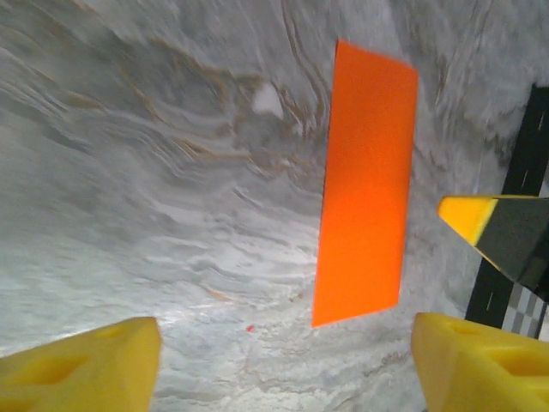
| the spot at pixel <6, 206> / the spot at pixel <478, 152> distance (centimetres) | 41.5 |
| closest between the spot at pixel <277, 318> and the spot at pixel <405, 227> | spot at pixel <277, 318> |
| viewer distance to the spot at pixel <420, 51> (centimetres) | 27.7 |
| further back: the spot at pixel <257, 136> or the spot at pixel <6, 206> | spot at pixel <257, 136> |
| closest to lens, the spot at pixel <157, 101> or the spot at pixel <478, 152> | spot at pixel <157, 101> |
